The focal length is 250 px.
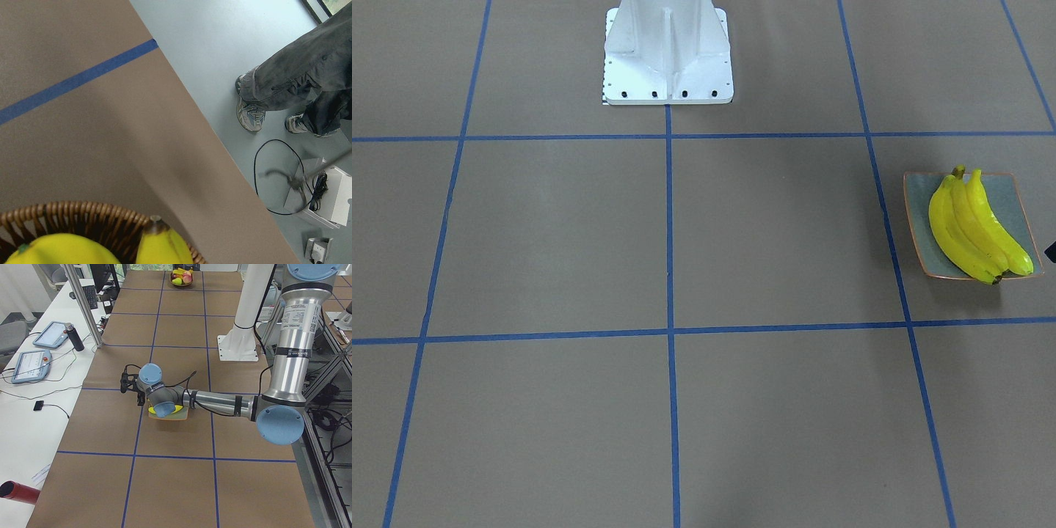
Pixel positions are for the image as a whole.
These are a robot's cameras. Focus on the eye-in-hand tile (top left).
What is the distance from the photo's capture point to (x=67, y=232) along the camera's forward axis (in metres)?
0.164

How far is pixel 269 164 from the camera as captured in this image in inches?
47.88

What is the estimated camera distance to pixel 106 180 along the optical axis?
0.670 ft

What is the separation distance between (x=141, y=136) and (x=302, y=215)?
1.182 meters

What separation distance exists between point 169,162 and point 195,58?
3.478 feet

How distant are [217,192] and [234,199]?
0.061ft

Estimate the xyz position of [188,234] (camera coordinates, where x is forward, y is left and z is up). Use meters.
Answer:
(0.214, -0.010, -0.087)

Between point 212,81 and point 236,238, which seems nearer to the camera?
point 236,238

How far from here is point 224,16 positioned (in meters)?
1.311

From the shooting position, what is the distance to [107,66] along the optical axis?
8.78 inches

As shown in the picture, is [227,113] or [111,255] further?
[227,113]

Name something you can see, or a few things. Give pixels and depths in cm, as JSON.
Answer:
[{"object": "dark-tipped banana", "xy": [160, 244], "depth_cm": 13.5}]

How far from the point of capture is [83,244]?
0.143 meters

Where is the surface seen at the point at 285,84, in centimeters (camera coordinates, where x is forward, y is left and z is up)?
(88.8, -38.3, 16.4)

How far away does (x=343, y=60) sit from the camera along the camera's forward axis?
27.63 inches

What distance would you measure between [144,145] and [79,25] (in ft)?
0.394

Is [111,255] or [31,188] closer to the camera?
[111,255]

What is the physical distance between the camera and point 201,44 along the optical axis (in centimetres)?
123.6
